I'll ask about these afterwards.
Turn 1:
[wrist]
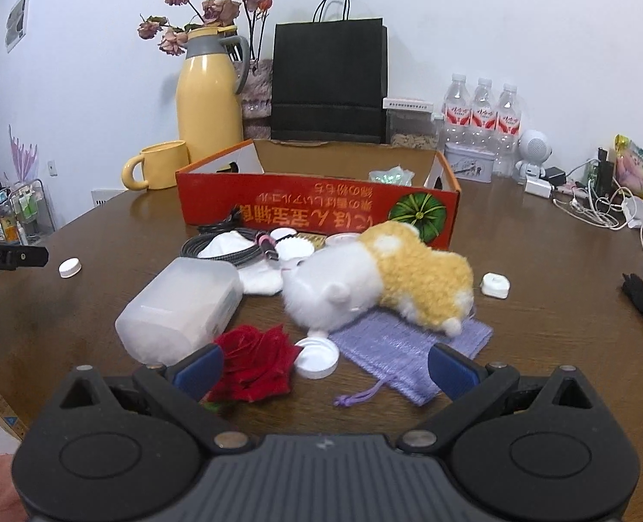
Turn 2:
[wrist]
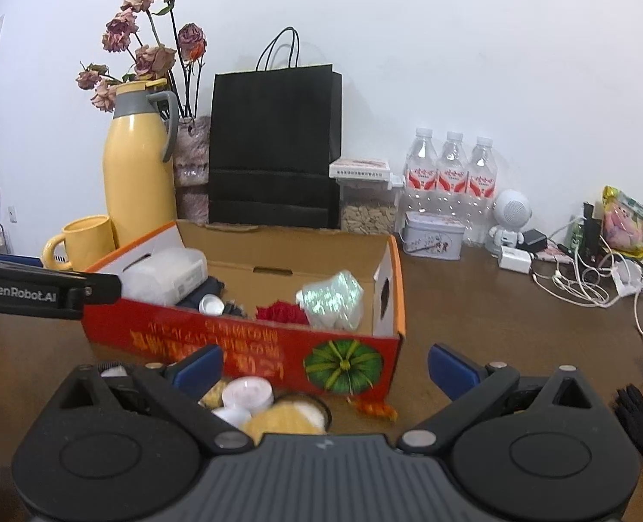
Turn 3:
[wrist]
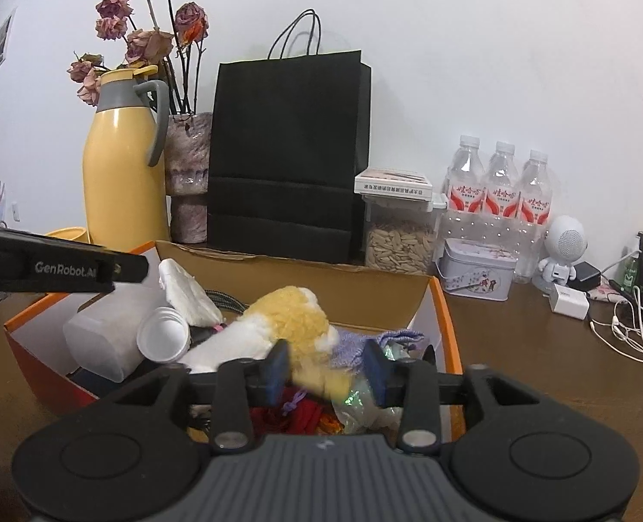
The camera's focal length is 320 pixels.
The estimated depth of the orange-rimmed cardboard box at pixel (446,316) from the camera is 229 mm.
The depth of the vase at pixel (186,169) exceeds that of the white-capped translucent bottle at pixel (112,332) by 318 mm.
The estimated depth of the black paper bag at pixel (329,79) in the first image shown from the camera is 615 mm.
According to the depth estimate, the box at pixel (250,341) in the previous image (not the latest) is 235 mm from the camera.
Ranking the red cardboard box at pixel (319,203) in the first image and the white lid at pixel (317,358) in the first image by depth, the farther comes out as the red cardboard box.
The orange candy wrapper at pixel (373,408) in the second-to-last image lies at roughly 229 mm from the camera.
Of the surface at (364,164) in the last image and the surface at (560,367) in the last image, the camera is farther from the surface at (364,164) in the last image.
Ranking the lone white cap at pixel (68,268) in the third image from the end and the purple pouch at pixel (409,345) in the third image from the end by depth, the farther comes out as the lone white cap.
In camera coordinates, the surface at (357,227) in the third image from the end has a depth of 341 mm.
